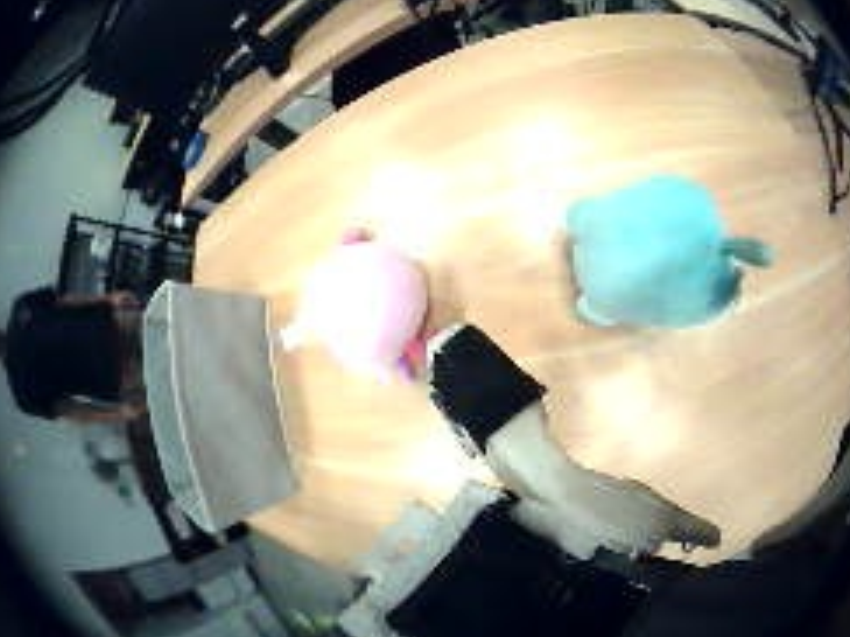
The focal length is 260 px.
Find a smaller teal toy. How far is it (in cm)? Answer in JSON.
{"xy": [655, 257], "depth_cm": 12.4}
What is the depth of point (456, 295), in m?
0.267
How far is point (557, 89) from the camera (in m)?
0.237
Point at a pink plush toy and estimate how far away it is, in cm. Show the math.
Pixel: (362, 306)
Edges: (341, 363), (390, 250)
Apparent size = sqrt((390 - 341)^2 + (363 - 250)^2) = 123 px
Physical size ≈ 10.7 cm
Depth = focal length * physical size / apparent size = 260 * 10.7 / 123 = 22.6 cm
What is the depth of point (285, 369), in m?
0.365
